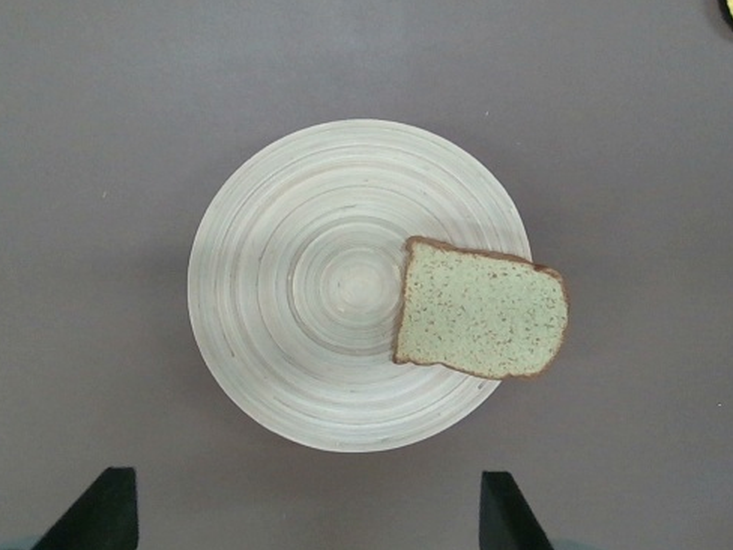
Q1. Please tell me the depth of the plate @ column 298, row 286 as seen from the camera.
A1. That's 0.526 meters.

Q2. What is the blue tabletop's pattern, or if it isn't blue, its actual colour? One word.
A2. Grey

Q3. Give the 3D distance separating point column 196, row 36 and the plate @ column 298, row 286.
A3. About 0.229 meters, straight-line.

Q4. Give the depth of point column 196, row 36 relative to the camera.
A4. Roughly 0.474 meters from the viewpoint.

Q5. What's the range from the camera to point column 248, row 456?
A5. The camera is 0.575 meters from point column 248, row 456.

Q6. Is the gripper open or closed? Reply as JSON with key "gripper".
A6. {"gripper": "open"}

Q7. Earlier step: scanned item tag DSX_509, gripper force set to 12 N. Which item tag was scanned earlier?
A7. The item tag scanned earlier was DSX_509.

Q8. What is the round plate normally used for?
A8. Serving or holding food

